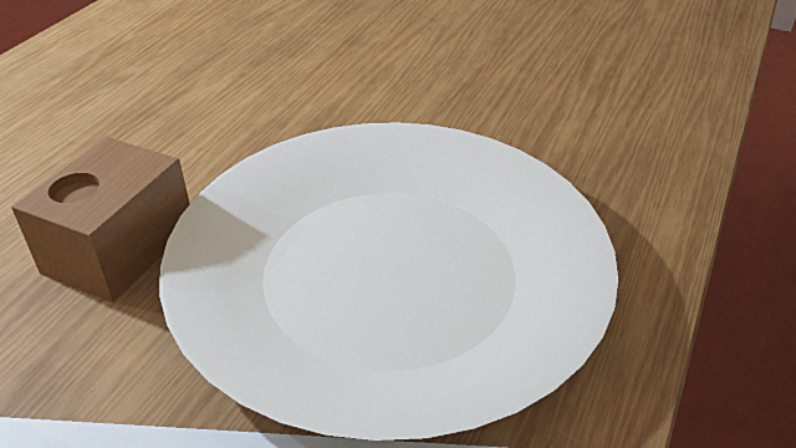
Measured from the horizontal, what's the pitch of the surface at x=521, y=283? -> roughly 16 deg
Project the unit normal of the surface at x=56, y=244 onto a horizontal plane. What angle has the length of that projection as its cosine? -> roughly 0 deg
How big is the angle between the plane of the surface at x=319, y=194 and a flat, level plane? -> roughly 17 deg
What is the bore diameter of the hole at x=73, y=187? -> roughly 3 cm
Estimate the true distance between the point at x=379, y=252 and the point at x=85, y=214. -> roughly 17 cm
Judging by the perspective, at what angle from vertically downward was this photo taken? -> roughly 49 deg
